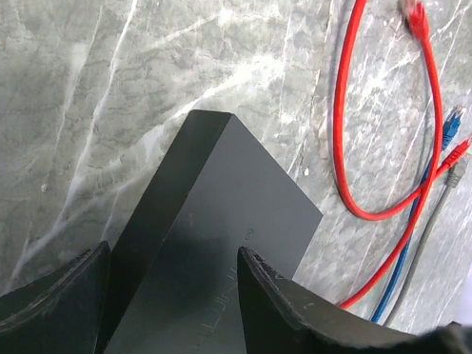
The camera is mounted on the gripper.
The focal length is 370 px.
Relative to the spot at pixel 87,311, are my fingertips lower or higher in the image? higher
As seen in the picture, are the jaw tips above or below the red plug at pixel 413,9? below
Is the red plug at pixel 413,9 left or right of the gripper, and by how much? 16.8 cm right
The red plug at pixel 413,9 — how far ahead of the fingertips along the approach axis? 20.5 cm
